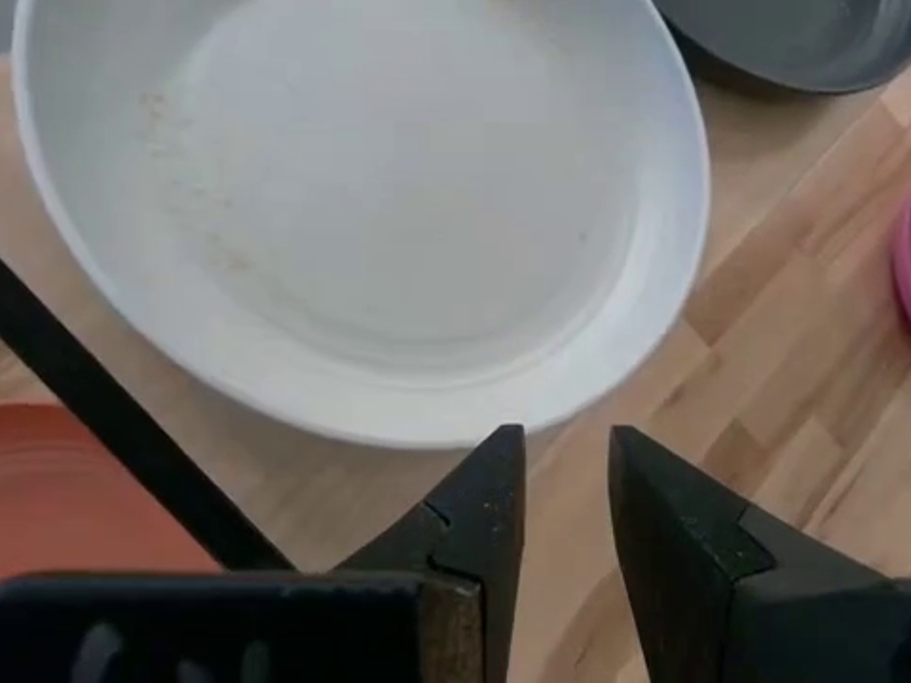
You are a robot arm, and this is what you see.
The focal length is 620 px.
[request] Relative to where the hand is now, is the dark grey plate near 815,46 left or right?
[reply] right
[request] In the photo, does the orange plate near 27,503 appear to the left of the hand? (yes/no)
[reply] yes
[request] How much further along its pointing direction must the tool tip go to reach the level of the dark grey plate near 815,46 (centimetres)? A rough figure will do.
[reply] 21
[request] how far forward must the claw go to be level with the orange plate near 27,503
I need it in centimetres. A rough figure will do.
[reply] 13
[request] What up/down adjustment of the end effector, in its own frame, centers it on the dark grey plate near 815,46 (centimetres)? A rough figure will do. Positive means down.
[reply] -9
